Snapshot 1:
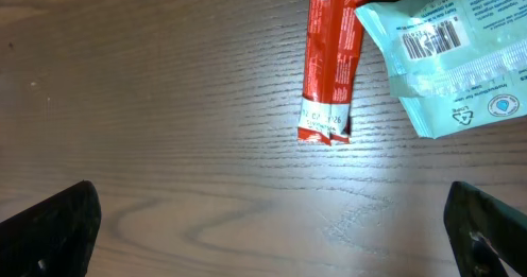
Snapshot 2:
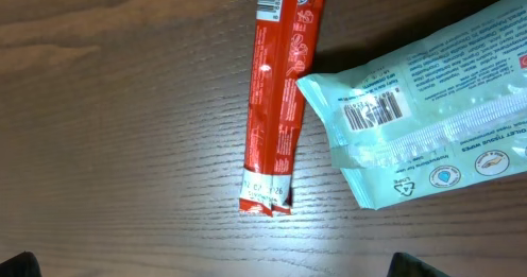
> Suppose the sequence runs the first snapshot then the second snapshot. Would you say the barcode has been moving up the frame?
no
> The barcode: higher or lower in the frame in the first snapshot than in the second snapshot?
higher
